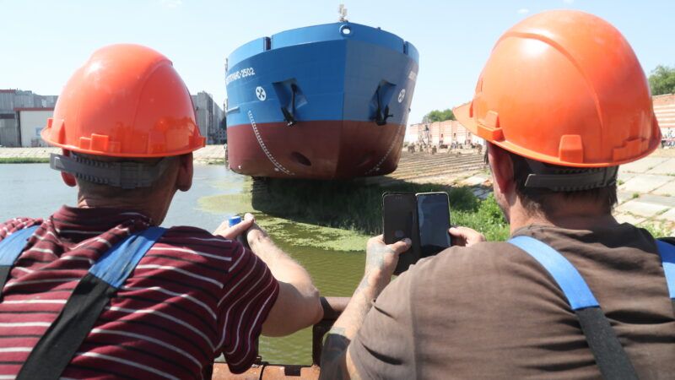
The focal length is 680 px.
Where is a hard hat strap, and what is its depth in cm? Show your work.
Position in the image: (110, 171)
Edges: (49, 164), (159, 176)
Size in the image = √((159 - 49)² + (176 - 164)²) = 111 px
Physical size ≈ 17.5 cm
Depth = focal length · physical size / size in the image = 680 · 17.5 / 111 = 107.2 cm
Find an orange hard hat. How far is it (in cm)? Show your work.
Position in the image: (564, 95)
Edges: (479, 78), (653, 111)
Size in the image = √((653 - 479)² + (111 - 78)²) = 177 px
Physical size ≈ 26.3 cm
Depth = focal length · physical size / size in the image = 680 · 26.3 / 177 = 101.0 cm
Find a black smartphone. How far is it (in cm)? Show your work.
Position in the image: (401, 225)
Edges: (396, 192), (407, 268)
Size in the image = √((407 - 396)² + (268 - 192)²) = 77 px
Physical size ≈ 13.2 cm
Depth = focal length · physical size / size in the image = 680 · 13.2 / 77 = 116.6 cm
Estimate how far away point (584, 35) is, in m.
1.014
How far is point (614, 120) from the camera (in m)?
1.006
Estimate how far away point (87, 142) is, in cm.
108.1
